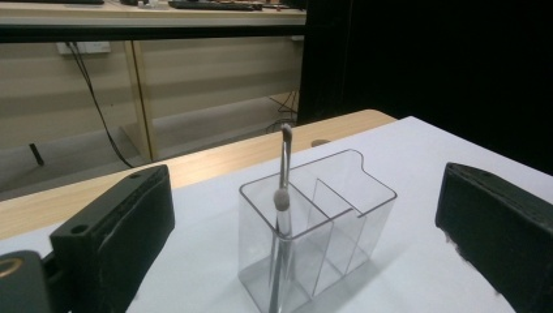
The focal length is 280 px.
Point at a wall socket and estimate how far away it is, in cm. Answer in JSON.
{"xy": [97, 47], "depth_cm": 109.6}
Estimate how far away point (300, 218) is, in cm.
22.4
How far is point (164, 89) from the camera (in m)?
1.371
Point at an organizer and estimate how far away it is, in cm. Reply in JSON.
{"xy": [292, 265], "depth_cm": 18.8}
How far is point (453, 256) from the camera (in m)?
0.302
